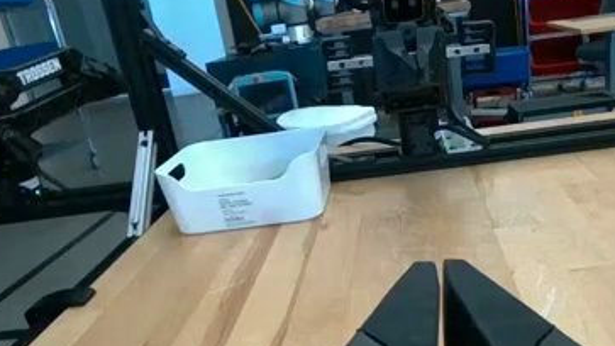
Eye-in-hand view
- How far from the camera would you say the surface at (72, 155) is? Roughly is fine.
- Approximately 399 cm.
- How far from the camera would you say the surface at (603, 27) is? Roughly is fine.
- Approximately 291 cm.
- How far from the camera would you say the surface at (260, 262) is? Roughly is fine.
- Approximately 57 cm.
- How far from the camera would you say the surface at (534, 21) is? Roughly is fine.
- Approximately 376 cm.
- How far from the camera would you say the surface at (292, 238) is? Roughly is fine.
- Approximately 62 cm.
